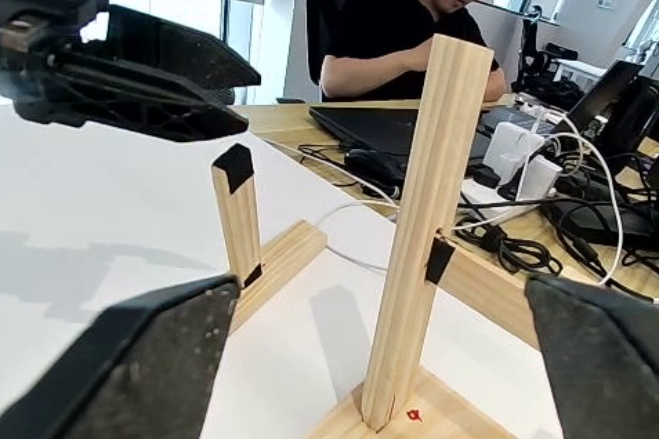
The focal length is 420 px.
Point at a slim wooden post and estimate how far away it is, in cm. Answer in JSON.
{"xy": [457, 75], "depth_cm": 19.3}
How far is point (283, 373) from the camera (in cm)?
29.6
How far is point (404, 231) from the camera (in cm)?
21.7
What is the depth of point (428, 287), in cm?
23.6
